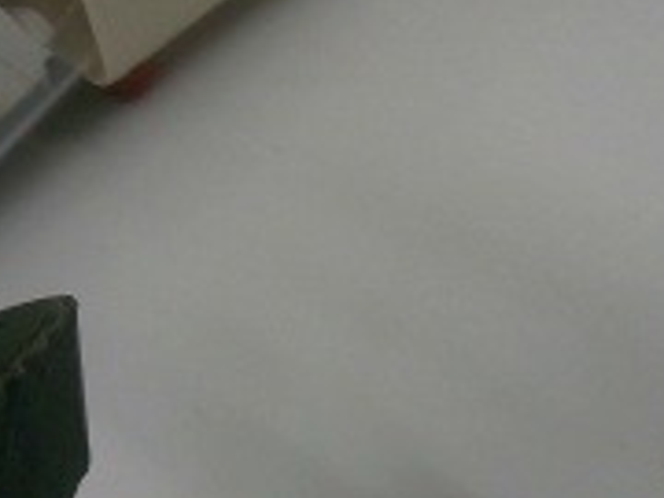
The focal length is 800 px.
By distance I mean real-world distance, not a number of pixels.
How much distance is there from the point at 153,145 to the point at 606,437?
12.0 cm

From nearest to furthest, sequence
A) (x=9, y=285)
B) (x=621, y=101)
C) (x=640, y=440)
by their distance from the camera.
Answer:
1. (x=640, y=440)
2. (x=9, y=285)
3. (x=621, y=101)

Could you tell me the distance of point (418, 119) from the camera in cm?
19.5

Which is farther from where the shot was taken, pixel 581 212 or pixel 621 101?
pixel 621 101

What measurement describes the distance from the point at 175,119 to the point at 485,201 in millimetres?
78

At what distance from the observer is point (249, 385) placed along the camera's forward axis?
0.152 meters

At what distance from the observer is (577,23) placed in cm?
21.5

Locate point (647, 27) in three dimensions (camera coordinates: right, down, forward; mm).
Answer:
(82, -57, 213)

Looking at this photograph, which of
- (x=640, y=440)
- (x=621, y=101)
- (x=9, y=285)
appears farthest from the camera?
(x=621, y=101)

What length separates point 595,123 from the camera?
19.2cm

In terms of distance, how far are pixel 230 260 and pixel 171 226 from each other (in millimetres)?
17

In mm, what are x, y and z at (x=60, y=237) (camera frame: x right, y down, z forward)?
(-60, -2, 177)

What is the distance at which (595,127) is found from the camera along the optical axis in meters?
0.191

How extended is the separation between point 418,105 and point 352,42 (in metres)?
0.029

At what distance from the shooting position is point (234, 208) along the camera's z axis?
0.180 m

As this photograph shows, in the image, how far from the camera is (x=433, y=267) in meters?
0.168

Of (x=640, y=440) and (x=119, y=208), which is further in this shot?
(x=119, y=208)

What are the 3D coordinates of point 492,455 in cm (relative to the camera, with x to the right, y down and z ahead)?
(2.8, 3.7, 14.2)

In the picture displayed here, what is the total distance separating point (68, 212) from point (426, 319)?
0.084 metres

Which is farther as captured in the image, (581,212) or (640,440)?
(581,212)

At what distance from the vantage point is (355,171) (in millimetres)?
185

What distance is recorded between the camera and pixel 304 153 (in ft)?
0.622

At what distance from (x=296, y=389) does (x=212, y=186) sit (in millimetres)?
56
